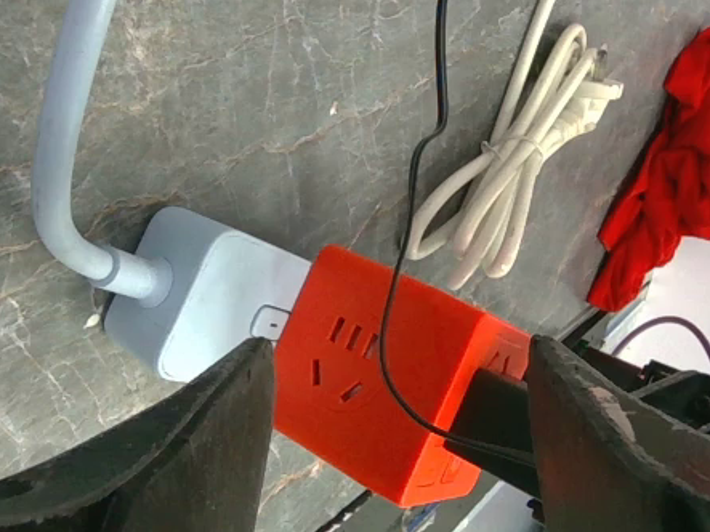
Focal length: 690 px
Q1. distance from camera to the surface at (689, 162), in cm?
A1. The surface at (689, 162) sits about 58.5cm away.

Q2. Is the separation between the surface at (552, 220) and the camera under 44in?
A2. Yes.

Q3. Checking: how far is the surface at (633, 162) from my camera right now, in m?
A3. The depth is 0.596m.

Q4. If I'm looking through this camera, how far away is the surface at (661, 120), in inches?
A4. The depth is 24.4in.

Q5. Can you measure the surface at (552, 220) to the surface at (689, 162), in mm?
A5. Around 202mm.

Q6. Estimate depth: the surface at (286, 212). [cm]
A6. Looks like 24.3cm.

